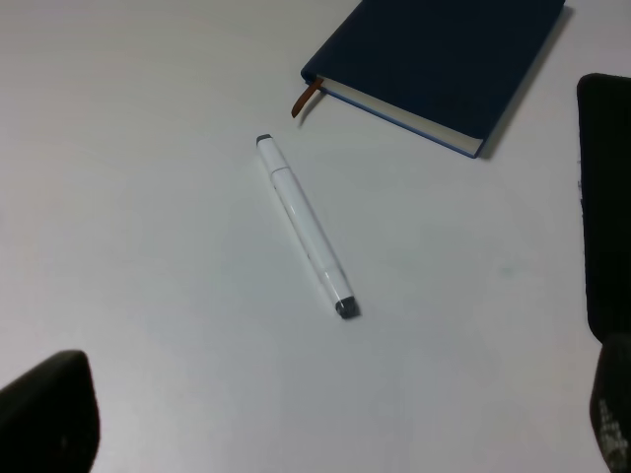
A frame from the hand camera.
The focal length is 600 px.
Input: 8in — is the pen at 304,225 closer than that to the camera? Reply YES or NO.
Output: NO
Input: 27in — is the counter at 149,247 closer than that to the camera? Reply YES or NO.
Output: YES
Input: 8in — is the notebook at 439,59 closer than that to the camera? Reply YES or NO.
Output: NO
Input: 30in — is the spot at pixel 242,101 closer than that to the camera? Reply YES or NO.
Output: YES
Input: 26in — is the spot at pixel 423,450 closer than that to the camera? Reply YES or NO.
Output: YES
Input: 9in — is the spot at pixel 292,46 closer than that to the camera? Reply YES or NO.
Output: NO
